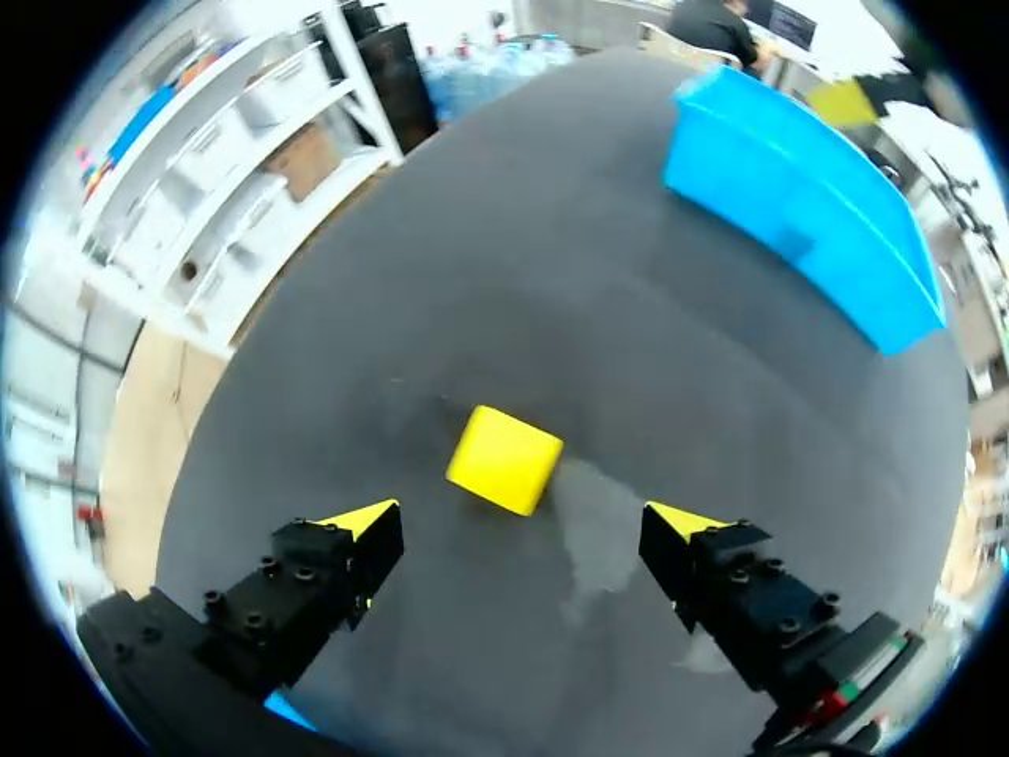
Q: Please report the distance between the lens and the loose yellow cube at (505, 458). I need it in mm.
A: 115
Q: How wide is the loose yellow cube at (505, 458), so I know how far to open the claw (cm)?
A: 3.4
